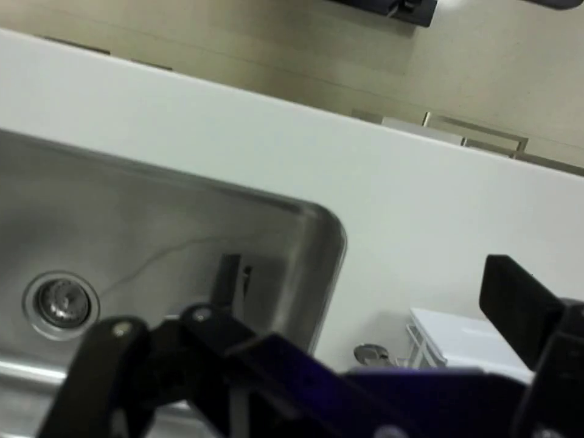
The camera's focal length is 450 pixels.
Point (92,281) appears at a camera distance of sixty-nine centimetres.
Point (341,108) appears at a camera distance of one hundred twenty centimetres.
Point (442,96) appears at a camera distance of one hundred twenty-two centimetres.
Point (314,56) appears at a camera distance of one hundred sixteen centimetres.
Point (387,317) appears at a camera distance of fifty-four centimetres.
